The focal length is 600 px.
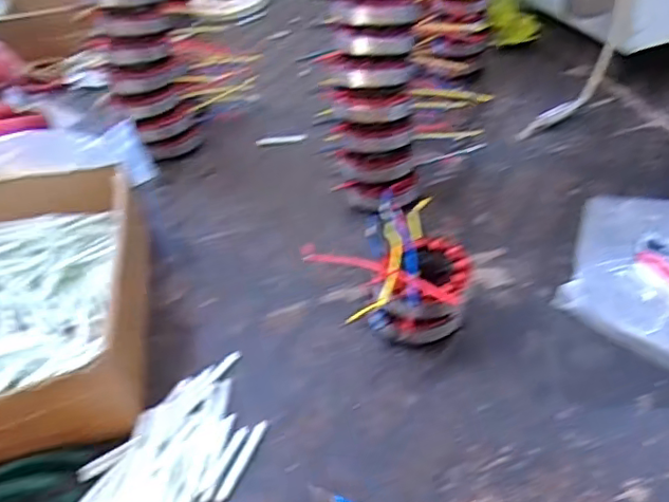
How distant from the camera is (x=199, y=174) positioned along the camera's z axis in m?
0.835

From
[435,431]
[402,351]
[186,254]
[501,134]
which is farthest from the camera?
[501,134]

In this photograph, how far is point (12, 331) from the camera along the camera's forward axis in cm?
60.5

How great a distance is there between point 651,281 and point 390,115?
320mm

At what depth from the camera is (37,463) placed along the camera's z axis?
48.8 cm

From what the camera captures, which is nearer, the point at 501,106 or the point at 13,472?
the point at 13,472

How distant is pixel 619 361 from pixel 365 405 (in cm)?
22.1

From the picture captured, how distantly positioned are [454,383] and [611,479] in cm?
14.1

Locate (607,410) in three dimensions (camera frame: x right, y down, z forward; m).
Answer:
(0.219, 0.128, 0.456)

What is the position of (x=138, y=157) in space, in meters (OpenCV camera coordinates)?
(-0.236, -0.113, 0.762)

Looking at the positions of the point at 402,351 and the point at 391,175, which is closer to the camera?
the point at 402,351

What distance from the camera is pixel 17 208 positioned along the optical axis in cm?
74.0

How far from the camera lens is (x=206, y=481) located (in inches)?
17.99

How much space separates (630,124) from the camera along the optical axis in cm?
76.3

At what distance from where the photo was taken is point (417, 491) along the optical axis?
0.432m

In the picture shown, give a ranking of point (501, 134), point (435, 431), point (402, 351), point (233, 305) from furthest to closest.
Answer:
1. point (501, 134)
2. point (233, 305)
3. point (402, 351)
4. point (435, 431)

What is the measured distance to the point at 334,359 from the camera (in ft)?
1.764

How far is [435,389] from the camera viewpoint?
0.498 m

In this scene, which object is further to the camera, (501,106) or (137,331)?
(501,106)

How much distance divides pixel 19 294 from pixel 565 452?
0.547 metres

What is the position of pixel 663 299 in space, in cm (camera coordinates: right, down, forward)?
(28.7, 4.2, 49.5)

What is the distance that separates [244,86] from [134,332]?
0.475 m

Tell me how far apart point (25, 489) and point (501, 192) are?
1.804 ft
